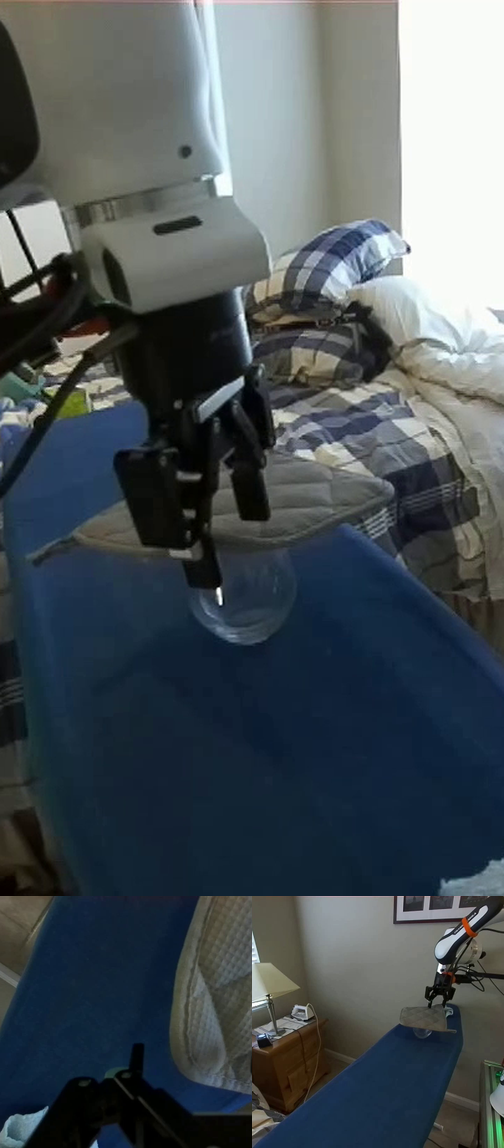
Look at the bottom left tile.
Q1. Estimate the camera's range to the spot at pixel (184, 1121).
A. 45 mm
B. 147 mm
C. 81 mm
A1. C. 81 mm

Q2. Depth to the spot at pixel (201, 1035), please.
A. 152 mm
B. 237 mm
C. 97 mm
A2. A. 152 mm

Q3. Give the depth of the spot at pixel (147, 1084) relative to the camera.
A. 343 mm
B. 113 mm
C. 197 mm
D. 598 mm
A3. B. 113 mm

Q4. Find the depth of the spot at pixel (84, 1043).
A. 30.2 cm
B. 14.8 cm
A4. A. 30.2 cm

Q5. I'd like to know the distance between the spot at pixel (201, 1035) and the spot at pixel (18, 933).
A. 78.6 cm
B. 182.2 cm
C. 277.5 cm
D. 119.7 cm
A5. D. 119.7 cm

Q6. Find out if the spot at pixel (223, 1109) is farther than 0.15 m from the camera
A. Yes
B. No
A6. A. Yes

